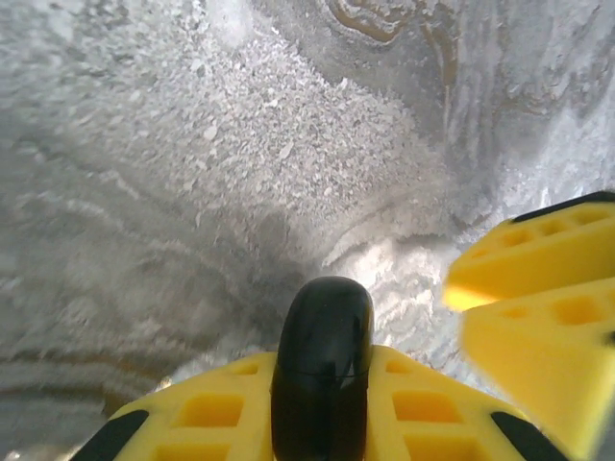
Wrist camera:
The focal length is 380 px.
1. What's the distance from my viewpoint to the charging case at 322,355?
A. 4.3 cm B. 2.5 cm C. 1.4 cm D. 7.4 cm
D
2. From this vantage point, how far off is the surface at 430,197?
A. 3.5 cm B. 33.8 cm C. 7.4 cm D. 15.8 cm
D
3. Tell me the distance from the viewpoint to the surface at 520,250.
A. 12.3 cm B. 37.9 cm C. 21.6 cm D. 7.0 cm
A
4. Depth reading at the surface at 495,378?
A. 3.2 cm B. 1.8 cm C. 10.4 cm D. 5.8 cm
C
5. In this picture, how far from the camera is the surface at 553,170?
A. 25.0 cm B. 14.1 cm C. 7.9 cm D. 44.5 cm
A
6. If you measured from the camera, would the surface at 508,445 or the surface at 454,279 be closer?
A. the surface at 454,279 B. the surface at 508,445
B
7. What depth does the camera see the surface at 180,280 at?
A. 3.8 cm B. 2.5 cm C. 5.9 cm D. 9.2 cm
D
